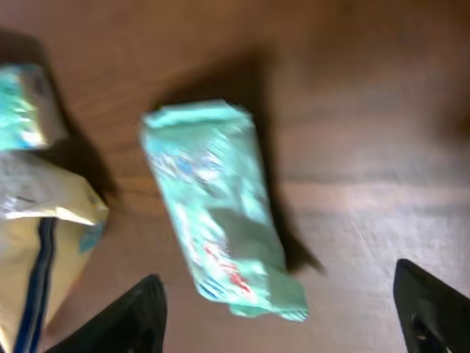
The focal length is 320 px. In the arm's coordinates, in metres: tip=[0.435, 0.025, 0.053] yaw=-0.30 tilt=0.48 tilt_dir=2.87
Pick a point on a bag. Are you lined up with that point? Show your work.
Bag: pixel (40, 214)
Going straight down, the gripper lands at: (334, 198)
Error right in the picture ≈ -0.175 m
Error up in the picture ≈ -0.037 m
Picture right, in the arm's axes = (cos(yaw), sin(yaw)) = (cos(-0.30), sin(-0.30)) = (0.955, -0.296)
Picture up, in the arm's axes = (-sin(yaw), cos(yaw)) = (0.296, 0.955)
Move = error right × picture right + error up × picture up = -0.175 × (0.955, -0.296) + (-0.037) × (0.296, 0.955) = (-0.178, 0.016) m
Goal = tip + move = (0.435, 0.025) + (-0.178, 0.016) = (0.257, 0.041) m
Distance to move = √((-0.178)² + 0.016²) = 0.179 m
Lined up (within 0.02 m)? 0.179 ≥ 0.02, so no
